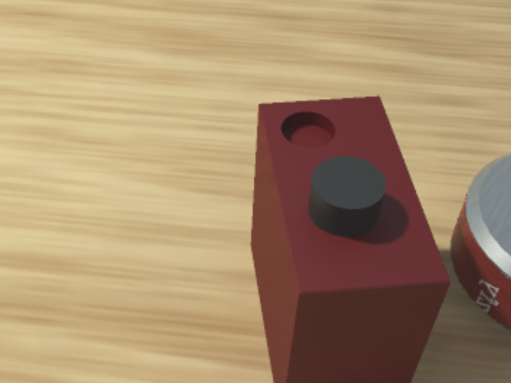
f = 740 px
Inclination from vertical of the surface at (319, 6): 90°
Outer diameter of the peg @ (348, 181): 2 centimetres
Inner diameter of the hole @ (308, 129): 2 centimetres
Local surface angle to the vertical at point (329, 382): 0°
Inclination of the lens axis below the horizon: 46°
